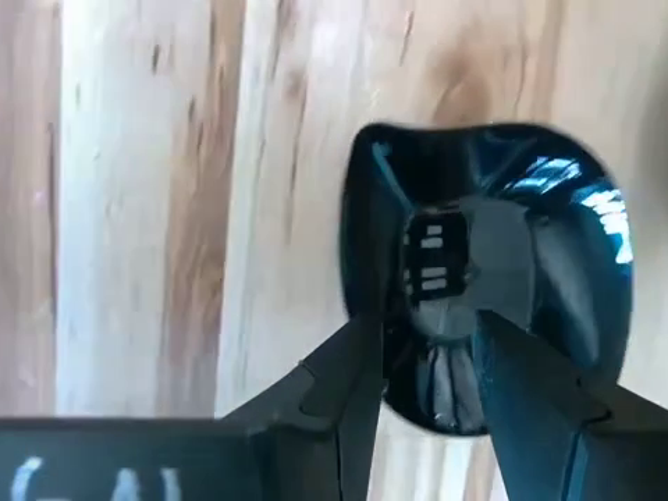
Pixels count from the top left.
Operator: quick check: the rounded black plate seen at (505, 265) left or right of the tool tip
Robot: Looks like right.
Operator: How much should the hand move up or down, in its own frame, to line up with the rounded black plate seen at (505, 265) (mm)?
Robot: 13 millimeters up in the tool frame.
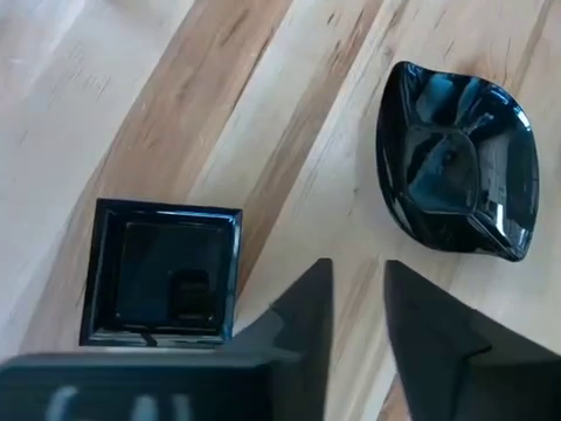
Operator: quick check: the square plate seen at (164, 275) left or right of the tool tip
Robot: Looks like left.
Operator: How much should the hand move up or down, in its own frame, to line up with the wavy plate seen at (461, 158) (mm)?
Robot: 17 millimeters up in the tool frame.
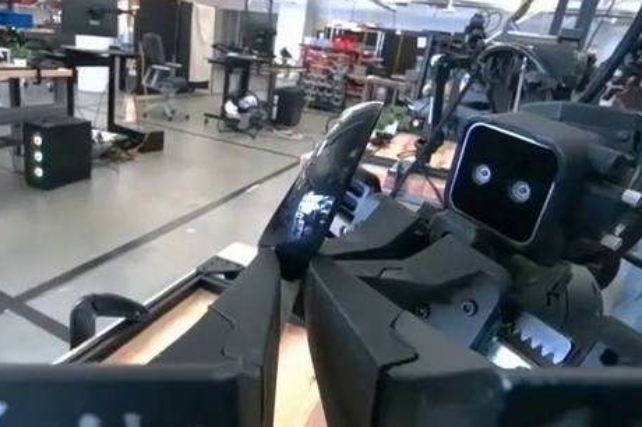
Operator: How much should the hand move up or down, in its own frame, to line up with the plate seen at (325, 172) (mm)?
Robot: 25 millimeters up in the tool frame.
